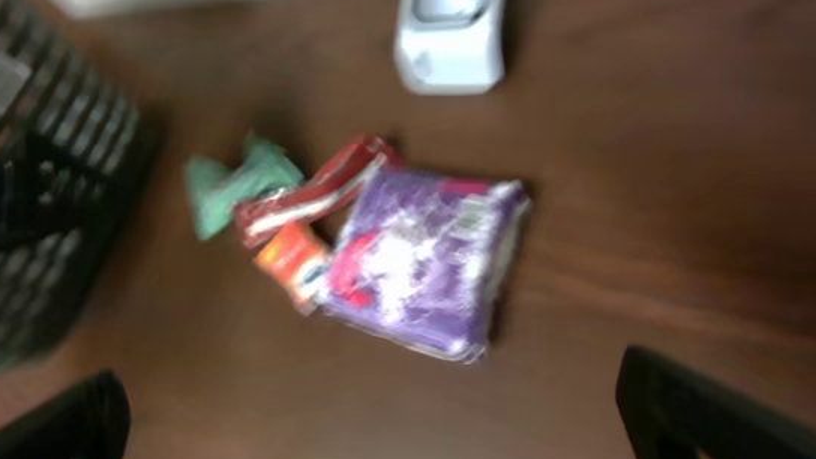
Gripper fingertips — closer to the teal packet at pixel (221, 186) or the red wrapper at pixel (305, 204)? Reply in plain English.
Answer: Pretty sure it's the red wrapper.
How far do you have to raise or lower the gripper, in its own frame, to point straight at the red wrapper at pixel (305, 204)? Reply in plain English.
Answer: The TCP, moving up or down in gripper coordinates to center on the red wrapper at pixel (305, 204), needs to go 103 mm down.
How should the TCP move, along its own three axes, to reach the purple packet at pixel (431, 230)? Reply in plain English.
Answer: It's 50 mm right, 80 mm down and 243 mm forward in the gripper's frame.
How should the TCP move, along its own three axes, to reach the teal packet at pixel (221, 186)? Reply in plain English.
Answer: Measured from the fingertips in the gripper's frame, the teal packet at pixel (221, 186) lies 140 mm left, 101 mm down and 385 mm forward.
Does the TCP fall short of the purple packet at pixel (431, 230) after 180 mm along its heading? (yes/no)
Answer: yes
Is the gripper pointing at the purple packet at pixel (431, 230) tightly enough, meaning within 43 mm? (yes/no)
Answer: no
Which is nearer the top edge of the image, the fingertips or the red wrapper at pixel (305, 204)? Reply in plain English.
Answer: The red wrapper at pixel (305, 204) is nearer the top of the image than the fingertips.
